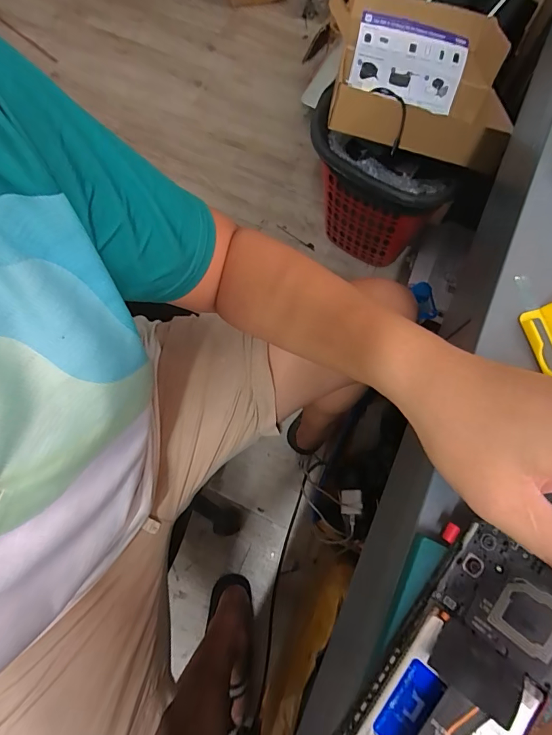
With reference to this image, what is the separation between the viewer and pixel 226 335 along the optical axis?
1.596 ft

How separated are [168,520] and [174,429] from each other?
0.12 meters

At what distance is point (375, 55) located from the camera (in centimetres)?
69.1

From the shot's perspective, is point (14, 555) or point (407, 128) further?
point (407, 128)

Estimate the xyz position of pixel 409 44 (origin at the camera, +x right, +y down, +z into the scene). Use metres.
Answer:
(0.250, -0.601, 0.678)

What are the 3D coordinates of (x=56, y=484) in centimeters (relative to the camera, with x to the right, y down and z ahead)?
(-15.8, 8.4, 29.8)

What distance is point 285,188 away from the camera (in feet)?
3.80

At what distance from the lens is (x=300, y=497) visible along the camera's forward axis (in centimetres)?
92.6

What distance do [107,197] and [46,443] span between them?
17.0cm

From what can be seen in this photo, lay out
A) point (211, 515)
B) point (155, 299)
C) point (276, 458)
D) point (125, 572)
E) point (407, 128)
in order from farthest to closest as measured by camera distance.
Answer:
point (276, 458)
point (211, 515)
point (407, 128)
point (125, 572)
point (155, 299)

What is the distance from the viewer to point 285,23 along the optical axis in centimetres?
123.2

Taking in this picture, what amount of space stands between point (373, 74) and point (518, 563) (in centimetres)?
84.7

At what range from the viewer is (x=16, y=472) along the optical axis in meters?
0.27

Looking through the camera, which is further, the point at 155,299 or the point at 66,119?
the point at 155,299

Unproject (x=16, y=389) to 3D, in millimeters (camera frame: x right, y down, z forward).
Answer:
(-155, 12, 245)

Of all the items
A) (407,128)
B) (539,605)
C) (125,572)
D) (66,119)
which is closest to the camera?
(539,605)

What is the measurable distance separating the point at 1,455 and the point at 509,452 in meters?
0.29

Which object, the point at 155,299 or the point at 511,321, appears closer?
the point at 511,321

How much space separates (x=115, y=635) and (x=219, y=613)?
0.39 meters

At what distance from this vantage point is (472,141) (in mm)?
598

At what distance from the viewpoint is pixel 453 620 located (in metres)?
0.20

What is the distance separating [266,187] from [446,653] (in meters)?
1.20

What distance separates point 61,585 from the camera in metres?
0.33
